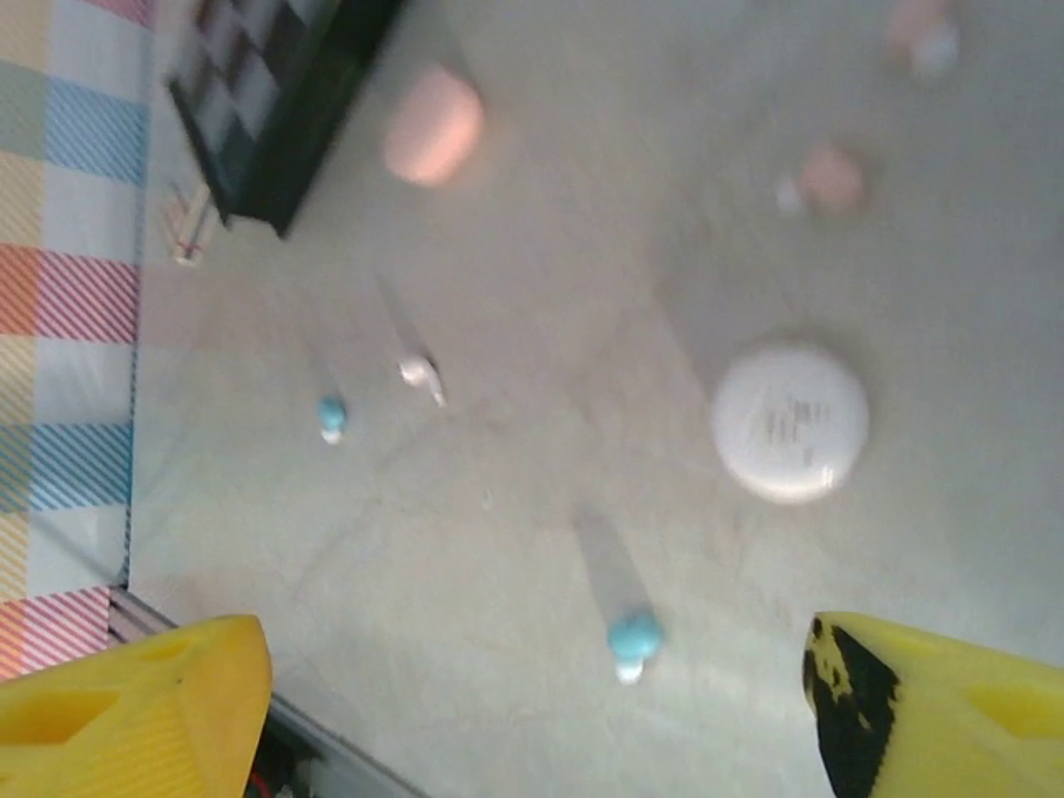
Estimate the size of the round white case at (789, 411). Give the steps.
Physical size ≈ 5.1 cm
Endpoints: (789, 344), (789, 502)
Apparent size = 502 - 344 = 158 px
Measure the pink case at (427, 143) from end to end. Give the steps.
Physical size ≈ 5.7 cm
Endpoints: (408, 182), (461, 76)
Apparent size = √((461 - 408)² + (182 - 76)²) = 119 px
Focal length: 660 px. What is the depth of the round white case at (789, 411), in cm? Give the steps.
Depth = focal length · physical size / apparent size = 660 · 5.1 / 158 = 21.3 cm
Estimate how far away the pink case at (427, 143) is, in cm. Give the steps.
Depth = focal length · physical size / apparent size = 660 · 5.7 / 119 = 31.6 cm
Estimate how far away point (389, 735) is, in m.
0.37
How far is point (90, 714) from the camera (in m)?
0.07
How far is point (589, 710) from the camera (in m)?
0.28
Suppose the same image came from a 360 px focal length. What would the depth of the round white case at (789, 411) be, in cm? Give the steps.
Depth = focal length · physical size / apparent size = 360 · 5.1 / 158 = 11.6 cm
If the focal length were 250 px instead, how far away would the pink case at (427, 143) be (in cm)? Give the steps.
Depth = focal length · physical size / apparent size = 250 · 5.7 / 119 = 12.0 cm
